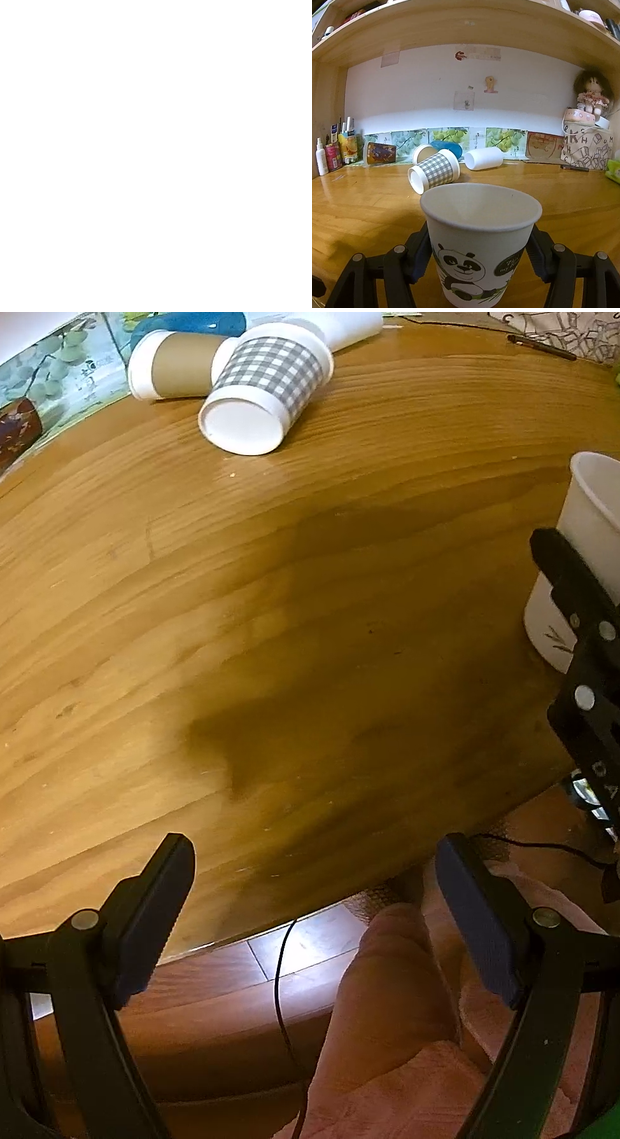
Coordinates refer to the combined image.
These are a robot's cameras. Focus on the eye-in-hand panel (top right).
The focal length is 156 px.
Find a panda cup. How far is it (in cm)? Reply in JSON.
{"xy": [480, 243], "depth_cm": 6.3}
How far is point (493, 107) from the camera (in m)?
0.515
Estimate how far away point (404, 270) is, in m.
0.061
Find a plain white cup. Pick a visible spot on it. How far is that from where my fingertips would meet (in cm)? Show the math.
Where the fingertips would meet: at (481, 219), depth ≈ 12.9 cm
Plain white cup: at (484, 158), depth ≈ 39.9 cm
Forward = object depth - fingertip depth = 39.9 - 12.9 = 27.0 cm
Right of the fingertips ≈ 0.9 cm
Down from the fingertips ≈ -8.3 cm
Distance = √(forward² + right² + down²) = √(27.0² + 0.9² + (-8.3)²) = 28.3 cm
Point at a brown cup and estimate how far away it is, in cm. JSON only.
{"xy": [423, 154], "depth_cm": 36.7}
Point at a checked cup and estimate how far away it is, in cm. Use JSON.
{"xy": [434, 173], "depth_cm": 26.8}
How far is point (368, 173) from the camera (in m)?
0.368
